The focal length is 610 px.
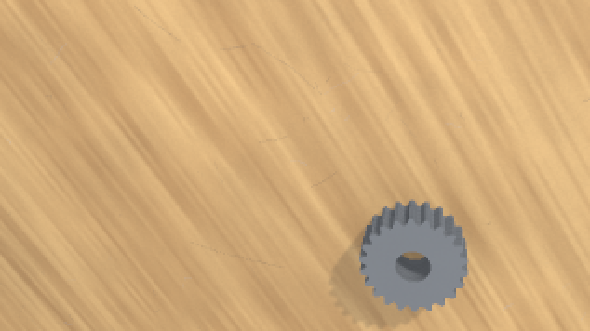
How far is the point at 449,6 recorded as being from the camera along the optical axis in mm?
162

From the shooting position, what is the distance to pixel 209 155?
19.6 cm

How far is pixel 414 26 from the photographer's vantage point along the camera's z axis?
16.6cm

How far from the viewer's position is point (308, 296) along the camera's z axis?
21.1 cm

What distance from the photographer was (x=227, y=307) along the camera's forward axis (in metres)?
0.220

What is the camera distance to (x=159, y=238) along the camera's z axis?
0.701 ft

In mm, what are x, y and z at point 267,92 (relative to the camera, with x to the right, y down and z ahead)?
(-8, -22, 183)

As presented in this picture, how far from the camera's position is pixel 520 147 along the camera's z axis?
174 mm

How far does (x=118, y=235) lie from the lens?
0.711 ft

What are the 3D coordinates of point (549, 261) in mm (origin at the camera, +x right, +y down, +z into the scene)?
(79, 30, 187)

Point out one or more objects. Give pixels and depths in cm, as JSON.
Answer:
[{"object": "gear", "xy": [408, 272], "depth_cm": 19.1}]
